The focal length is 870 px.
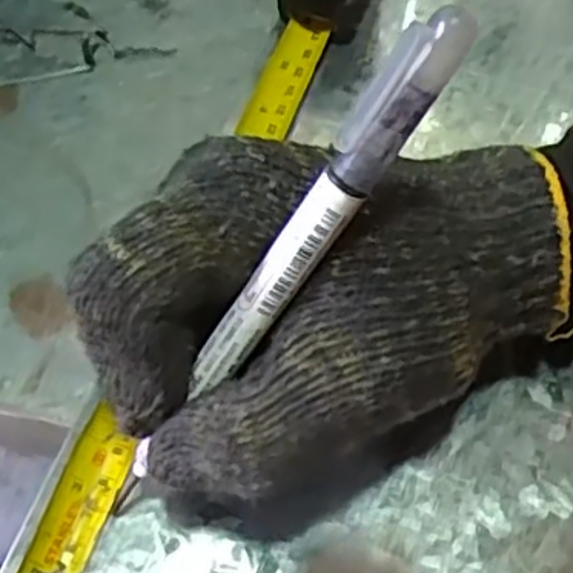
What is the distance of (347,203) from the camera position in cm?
19.5

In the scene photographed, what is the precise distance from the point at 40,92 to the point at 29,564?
0.184 m

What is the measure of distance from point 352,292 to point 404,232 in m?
0.021

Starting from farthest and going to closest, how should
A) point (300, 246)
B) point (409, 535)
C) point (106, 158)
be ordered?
point (106, 158) > point (409, 535) > point (300, 246)

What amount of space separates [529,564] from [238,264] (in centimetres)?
12.6

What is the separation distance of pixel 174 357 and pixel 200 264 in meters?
0.025

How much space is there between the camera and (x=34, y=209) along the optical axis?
1.043 ft

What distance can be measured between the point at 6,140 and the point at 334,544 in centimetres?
19.3

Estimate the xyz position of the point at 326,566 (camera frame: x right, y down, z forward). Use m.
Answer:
(0.011, 0.079, 0.251)

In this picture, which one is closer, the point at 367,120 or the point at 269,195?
the point at 367,120

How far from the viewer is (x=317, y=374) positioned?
209mm

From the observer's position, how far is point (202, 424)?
8.43 inches

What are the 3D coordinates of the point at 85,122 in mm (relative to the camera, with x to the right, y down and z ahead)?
(-78, -64, 337)

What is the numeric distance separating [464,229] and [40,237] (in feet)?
0.523

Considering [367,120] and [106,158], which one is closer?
[367,120]

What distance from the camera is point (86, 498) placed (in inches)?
10.25

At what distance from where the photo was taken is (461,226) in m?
0.228

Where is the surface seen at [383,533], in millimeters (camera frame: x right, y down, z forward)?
(28, 71, 257)

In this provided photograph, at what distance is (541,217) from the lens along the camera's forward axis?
0.766 feet

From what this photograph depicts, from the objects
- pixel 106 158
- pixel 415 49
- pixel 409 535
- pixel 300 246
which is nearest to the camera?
pixel 415 49

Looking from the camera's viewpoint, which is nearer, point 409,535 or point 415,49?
point 415,49

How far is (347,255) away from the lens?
8.29 inches

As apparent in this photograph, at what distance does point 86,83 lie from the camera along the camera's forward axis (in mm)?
347
